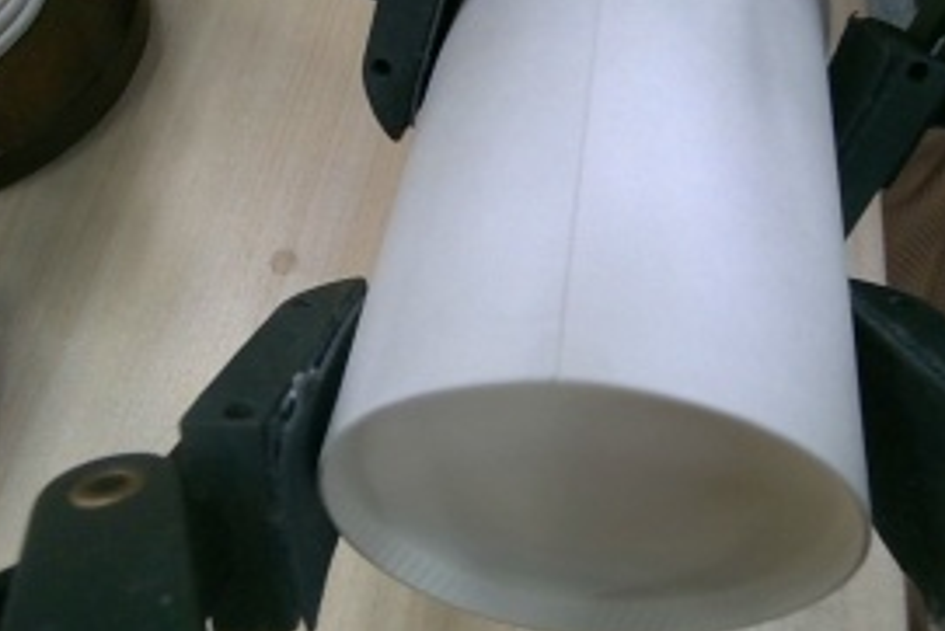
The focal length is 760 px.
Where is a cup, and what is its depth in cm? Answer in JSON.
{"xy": [605, 284], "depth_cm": 6.0}
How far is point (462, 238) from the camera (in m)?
0.067
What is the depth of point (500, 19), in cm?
8.3
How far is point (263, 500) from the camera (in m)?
0.066
